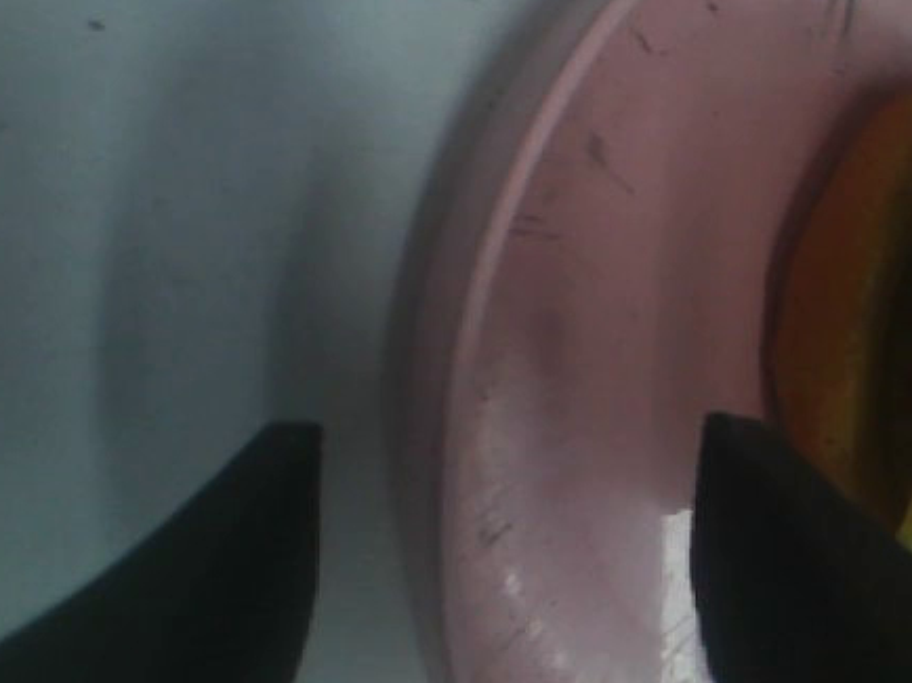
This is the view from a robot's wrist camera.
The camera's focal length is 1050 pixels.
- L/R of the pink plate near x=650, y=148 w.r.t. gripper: right
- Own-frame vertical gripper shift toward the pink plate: up
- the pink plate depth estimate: 18.5 centimeters
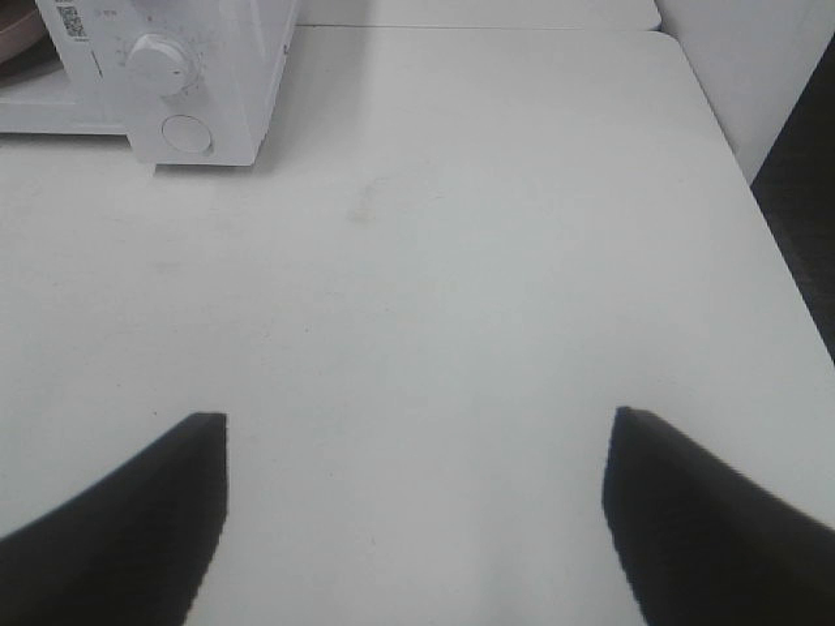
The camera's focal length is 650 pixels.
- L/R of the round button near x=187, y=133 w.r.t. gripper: left
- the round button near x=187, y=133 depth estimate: 48.9 centimeters
